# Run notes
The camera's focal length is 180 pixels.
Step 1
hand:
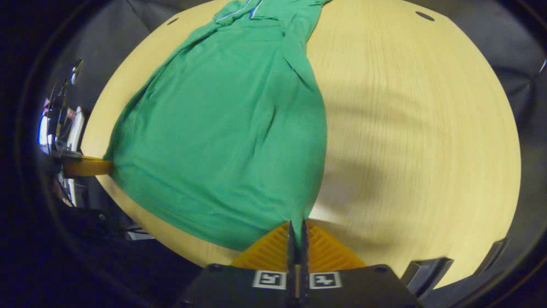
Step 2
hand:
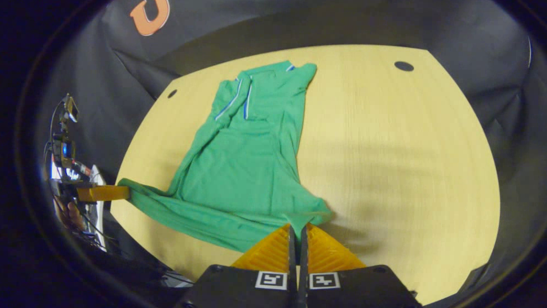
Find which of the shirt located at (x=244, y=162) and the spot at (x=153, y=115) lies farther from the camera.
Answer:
spot at (x=153, y=115)
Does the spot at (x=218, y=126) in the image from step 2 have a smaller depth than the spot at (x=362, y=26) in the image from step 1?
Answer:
no
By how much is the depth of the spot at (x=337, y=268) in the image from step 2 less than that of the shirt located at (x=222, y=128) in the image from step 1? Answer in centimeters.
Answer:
10.5
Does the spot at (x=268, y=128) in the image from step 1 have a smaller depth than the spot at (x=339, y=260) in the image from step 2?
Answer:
no
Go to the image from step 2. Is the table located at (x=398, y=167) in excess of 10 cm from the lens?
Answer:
yes
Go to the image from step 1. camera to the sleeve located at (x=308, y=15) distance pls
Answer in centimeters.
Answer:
20.7
